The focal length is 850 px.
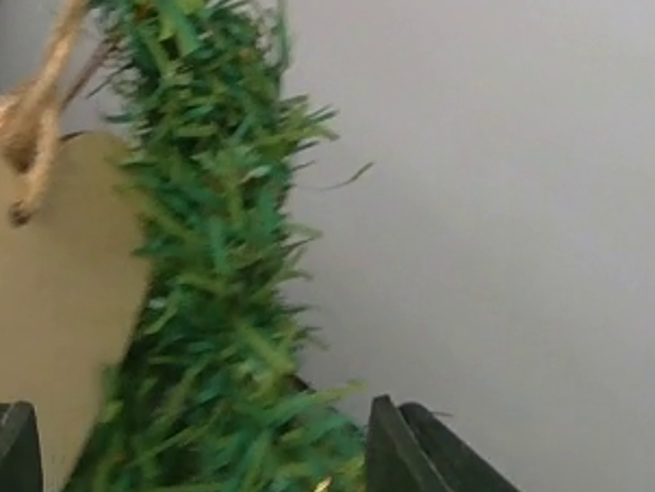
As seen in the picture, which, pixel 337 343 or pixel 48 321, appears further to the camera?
pixel 337 343

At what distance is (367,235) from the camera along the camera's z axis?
76.6 cm

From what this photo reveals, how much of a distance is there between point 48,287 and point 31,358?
0.013 meters

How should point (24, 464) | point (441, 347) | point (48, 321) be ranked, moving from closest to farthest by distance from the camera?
point (24, 464)
point (48, 321)
point (441, 347)

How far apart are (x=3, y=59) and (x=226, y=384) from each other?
34.68 inches

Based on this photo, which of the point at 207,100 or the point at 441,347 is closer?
the point at 207,100

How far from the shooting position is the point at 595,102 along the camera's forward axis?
0.647 m

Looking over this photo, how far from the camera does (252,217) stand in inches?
6.28

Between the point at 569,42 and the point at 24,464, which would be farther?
the point at 569,42

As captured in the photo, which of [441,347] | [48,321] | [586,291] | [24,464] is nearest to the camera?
[24,464]

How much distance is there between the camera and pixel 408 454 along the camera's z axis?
0.085 metres

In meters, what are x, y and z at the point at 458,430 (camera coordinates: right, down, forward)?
(0.109, 0.156, 0.776)

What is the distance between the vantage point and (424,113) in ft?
2.330

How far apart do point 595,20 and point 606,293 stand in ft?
0.671

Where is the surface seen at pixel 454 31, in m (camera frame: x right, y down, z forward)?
(0.100, -0.171, 0.680)

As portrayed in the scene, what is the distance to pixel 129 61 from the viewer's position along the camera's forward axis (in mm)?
148

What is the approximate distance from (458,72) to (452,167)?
0.257 feet

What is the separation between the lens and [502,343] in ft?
2.412

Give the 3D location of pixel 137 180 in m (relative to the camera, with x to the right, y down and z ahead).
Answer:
(-0.037, -0.013, 0.163)

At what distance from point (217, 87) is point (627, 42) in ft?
1.769

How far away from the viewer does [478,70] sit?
67.9 centimetres

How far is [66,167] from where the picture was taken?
5.88 inches

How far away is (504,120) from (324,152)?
0.534 feet
